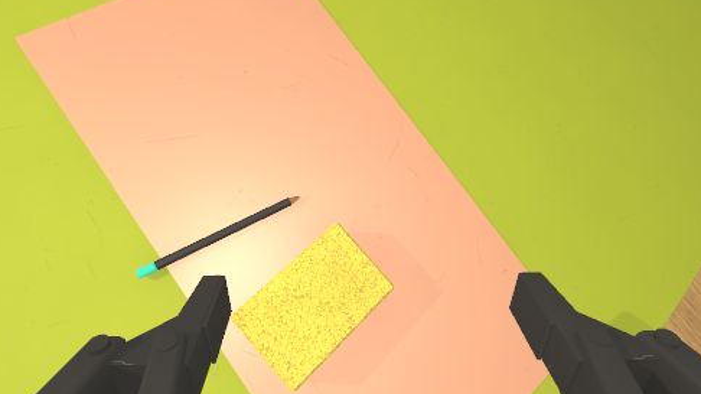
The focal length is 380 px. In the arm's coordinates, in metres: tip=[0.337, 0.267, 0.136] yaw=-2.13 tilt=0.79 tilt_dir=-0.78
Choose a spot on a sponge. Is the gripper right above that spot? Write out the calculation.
Sponge: pixel (312, 305)
Spot straight below the gripper: (300, 296)
Error right in the image ≈ 0.008 m
Error up in the image ≈ -0.006 m
Image right, in the arm's axes = (cos(yaw), sin(yaw)) = (cos(-2.13), sin(-2.13)) = (-0.531, -0.848)
Image up, in the arm's axes = (-sin(yaw), cos(yaw)) = (0.848, -0.531)
Move = error right · image right + error up · image up = 0.008 · (-0.531, -0.848) + (-0.006) · (0.848, -0.531) = (-0.009, -0.004) m
Target = tip + move = (0.337, 0.267) + (-0.009, -0.004) = (0.328, 0.263) m
Distance to move = √((-0.009)² + (-0.004)²) = 0.010 m
Lined up (within 0.02 m)? 0.010 < 0.02, so yes
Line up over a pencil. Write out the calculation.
Pencil: pixel (215, 237)
Spot straight below the gripper: (300, 296)
Error right in the image ≈ -0.060 m
Error up in the image ≈ 0.044 m
Image right, in the arm's axes = (cos(yaw), sin(yaw)) = (cos(-2.13), sin(-2.13)) = (-0.531, -0.848)
Image up, in the arm's axes = (-sin(yaw), cos(yaw)) = (0.848, -0.531)
Move = error right · image right + error up · image up = -0.060 · (-0.531, -0.848) + 0.044 · (0.848, -0.531) = (0.069, 0.028) m
Target = tip + move = (0.337, 0.267) + (0.069, 0.028) = (0.406, 0.295) m
Distance to move = √(0.069² + 0.028²) = 0.074 m
Lined up already (within 0.02 m)? 0.074 ≥ 0.02, so no
